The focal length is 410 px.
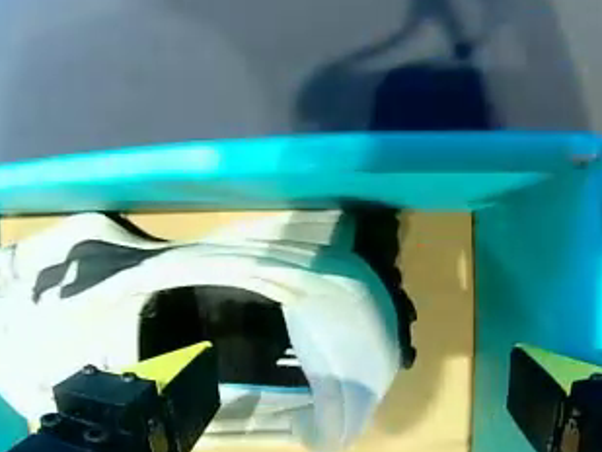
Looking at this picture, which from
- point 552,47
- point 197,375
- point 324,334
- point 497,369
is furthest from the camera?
point 552,47

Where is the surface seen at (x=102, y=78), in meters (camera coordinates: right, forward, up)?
(-0.150, 0.264, 0.103)

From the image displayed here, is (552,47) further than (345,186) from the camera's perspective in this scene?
Yes

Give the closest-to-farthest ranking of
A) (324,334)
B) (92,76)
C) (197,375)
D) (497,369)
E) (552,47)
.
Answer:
(197,375) → (324,334) → (497,369) → (552,47) → (92,76)

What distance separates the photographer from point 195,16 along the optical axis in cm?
25.1

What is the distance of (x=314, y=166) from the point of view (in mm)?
95

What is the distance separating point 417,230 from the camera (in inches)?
8.65

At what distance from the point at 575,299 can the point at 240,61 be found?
0.226 m

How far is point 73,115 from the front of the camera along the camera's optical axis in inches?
10.58

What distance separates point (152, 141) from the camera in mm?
254

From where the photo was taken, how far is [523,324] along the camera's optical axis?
136 mm

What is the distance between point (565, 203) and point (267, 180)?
83 millimetres

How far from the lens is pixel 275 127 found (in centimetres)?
23.9

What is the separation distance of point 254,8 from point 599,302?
0.252 m

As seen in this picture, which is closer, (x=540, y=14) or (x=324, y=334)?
(x=324, y=334)

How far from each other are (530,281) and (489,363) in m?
0.072

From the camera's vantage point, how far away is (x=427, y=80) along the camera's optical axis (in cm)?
22.3

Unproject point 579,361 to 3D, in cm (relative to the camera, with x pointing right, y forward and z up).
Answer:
(6.8, 8.2, -3.6)

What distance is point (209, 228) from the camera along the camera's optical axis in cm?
24.0

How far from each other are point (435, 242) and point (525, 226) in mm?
86

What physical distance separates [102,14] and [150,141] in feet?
0.407

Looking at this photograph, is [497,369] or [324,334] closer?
[324,334]

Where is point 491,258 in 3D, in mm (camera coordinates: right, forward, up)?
(88, 177, -16)
